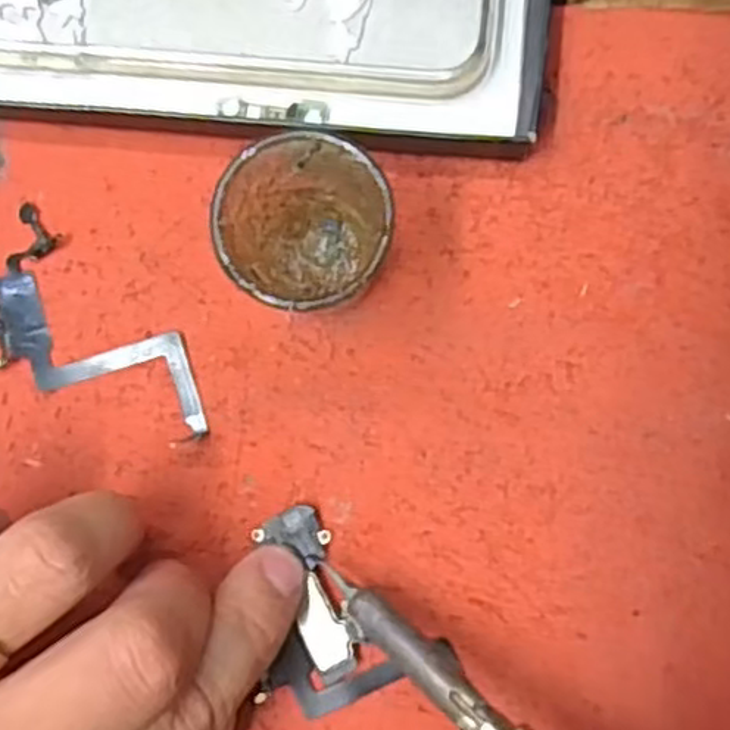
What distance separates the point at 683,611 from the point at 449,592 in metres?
0.05

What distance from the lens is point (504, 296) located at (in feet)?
0.77

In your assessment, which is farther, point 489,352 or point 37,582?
point 489,352

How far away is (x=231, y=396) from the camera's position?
0.23 metres

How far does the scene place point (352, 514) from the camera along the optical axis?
9.13 inches

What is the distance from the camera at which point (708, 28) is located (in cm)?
23.5

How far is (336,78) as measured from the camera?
0.23 meters

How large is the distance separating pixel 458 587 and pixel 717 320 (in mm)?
90

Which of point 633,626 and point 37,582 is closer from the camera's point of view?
point 37,582

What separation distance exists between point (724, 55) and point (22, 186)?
0.594 ft

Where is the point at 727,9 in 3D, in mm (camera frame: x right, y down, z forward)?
(92, -91, 237)

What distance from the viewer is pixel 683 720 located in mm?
226

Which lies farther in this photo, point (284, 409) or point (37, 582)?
point (284, 409)

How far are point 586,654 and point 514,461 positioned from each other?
0.154 feet

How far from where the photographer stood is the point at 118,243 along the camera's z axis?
23.6 centimetres

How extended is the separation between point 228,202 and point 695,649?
0.487 feet

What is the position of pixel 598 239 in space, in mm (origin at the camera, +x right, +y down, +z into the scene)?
(57, -31, 233)

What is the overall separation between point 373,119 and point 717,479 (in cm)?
12.0

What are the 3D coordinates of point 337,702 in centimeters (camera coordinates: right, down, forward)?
(-0.7, 8.0, 23.0)

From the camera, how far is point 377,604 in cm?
21.6

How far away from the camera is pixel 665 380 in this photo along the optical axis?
231mm
